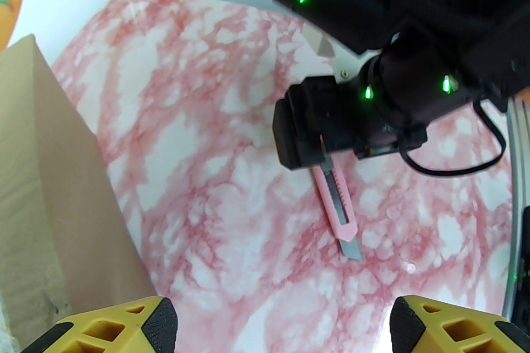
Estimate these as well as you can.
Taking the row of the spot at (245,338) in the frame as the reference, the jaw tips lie above it.
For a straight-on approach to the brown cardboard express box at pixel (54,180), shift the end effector 4.7 inches to the left and 0.6 inches up.
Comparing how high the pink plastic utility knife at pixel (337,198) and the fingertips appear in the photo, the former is higher.
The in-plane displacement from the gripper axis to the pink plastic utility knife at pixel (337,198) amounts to 2.7 inches to the right and 3.2 inches down.
